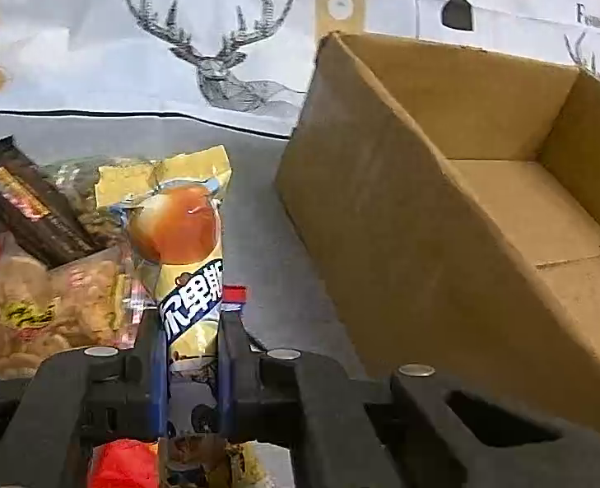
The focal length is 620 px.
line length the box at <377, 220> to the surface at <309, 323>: 3 inches.
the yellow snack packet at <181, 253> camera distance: 6 inches.
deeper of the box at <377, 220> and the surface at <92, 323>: The box at <377, 220>.
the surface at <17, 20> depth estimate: 20 inches.
